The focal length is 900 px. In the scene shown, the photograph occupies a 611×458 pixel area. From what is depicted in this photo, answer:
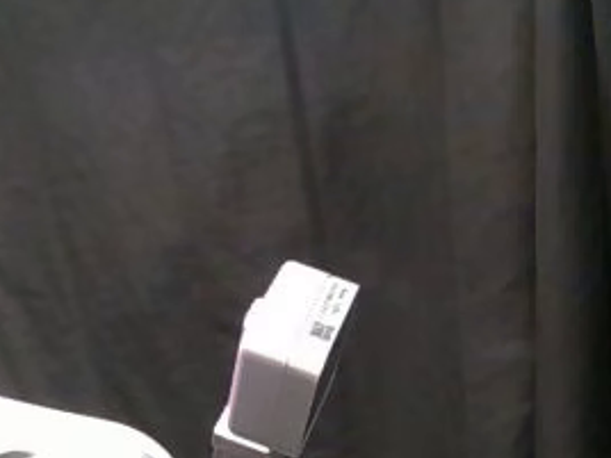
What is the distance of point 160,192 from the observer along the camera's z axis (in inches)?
48.26

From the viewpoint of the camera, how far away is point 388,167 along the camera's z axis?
3.759ft

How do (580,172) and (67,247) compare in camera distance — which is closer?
(580,172)

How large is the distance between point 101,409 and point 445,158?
24.58 inches

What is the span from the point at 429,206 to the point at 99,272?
1.550 ft

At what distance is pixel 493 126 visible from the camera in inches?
41.37

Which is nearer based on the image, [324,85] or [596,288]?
[596,288]

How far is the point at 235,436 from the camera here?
25.9cm

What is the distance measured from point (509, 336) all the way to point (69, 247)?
62.0 cm

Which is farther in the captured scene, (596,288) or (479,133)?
(479,133)

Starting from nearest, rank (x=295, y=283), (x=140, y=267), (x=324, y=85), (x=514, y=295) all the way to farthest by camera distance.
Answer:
1. (x=295, y=283)
2. (x=514, y=295)
3. (x=324, y=85)
4. (x=140, y=267)

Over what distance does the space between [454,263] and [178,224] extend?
1.225ft

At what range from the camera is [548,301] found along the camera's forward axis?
3.124 feet

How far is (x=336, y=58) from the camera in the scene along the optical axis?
113.5 centimetres

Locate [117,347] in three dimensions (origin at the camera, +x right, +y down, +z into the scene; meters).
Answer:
(-0.271, 0.172, 1.292)

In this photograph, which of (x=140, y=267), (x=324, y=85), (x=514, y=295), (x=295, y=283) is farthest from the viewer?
(x=140, y=267)

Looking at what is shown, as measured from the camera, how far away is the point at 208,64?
46.27 inches

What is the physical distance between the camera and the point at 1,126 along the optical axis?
4.158 feet

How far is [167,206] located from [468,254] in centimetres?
40.9

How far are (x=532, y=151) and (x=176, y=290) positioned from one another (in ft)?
1.700

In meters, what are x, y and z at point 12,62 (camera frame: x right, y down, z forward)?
(-0.388, -0.217, 1.245)

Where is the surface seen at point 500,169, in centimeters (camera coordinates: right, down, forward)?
(22.5, -6.7, 104.9)

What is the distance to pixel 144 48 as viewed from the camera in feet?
3.914
